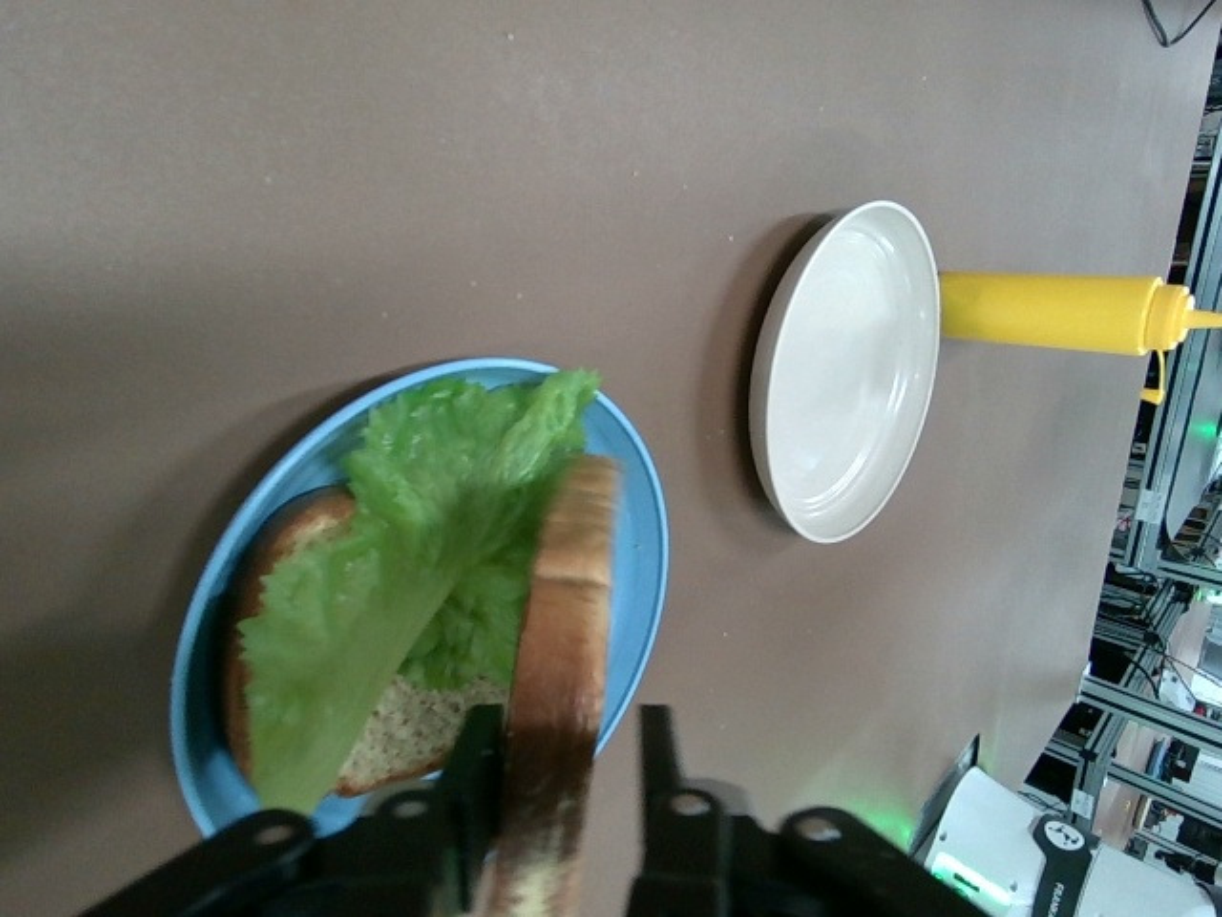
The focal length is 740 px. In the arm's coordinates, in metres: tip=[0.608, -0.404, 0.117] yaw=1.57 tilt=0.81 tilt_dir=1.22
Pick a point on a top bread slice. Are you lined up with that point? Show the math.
Top bread slice: pixel (566, 631)
Spot straight below the gripper: (409, 630)
Error right in the picture ≈ 0.002 m
Error up in the picture ≈ 0.028 m
Picture right, in the arm's axes = (cos(yaw), sin(yaw)) = (cos(1.57), sin(1.57)) = (0.001, 1.000)
Picture up, in the arm's axes = (-sin(yaw), cos(yaw)) = (-1.000, 0.001)
Move = error right * picture right + error up * picture up = 0.002 * (0.001, 1.000) + 0.028 * (-1.000, 0.001) = (-0.028, 0.002) m
Target = tip + move = (0.608, -0.404) + (-0.028, 0.002) = (0.580, -0.402) m
Length of the move = sqrt((-0.028)^2 + 0.002^2) = 0.028 m
Lined up (within 0.02 m)? 0.028 >= 0.02, so no
